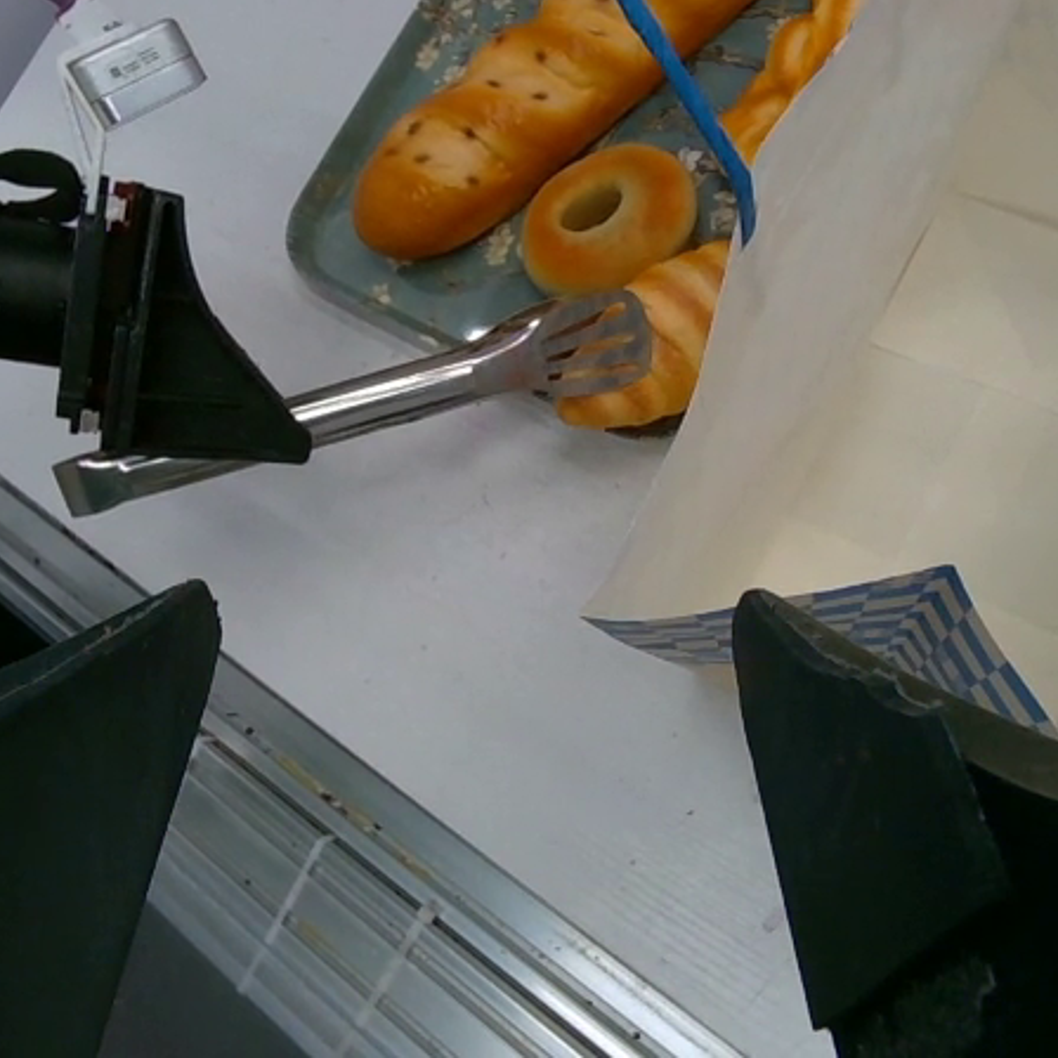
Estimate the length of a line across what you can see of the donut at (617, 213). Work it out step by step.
Actual size: about 9.7 cm
Edges: (527, 269), (685, 170)
Size in the image = sqrt((685 - 527)^2 + (269 - 170)^2) = 186 px
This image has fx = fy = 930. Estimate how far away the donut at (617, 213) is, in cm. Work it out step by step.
Depth = focal length * actual size / size in the image = 930 * 9.7 / 186 = 48.5 cm
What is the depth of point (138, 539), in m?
0.590
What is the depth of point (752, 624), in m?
0.141
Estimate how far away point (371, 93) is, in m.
0.601
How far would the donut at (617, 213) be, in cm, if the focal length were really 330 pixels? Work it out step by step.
Depth = focal length * actual size / size in the image = 330 * 9.7 / 186 = 17.2 cm
